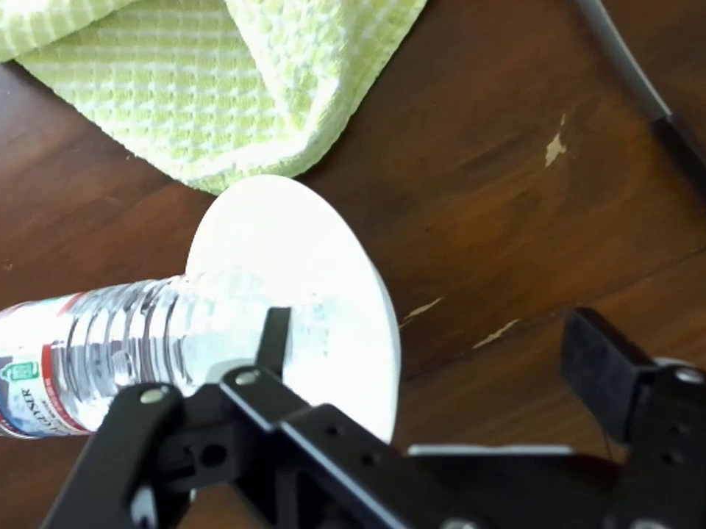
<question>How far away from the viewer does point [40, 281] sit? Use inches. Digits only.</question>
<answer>11.5</answer>
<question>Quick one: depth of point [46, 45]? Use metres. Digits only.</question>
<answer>0.267</answer>
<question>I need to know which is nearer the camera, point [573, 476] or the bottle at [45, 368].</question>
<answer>point [573, 476]</answer>
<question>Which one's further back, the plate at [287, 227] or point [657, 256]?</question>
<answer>point [657, 256]</answer>
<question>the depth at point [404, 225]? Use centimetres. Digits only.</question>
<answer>26.2</answer>
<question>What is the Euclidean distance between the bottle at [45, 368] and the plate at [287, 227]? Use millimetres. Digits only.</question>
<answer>125</answer>
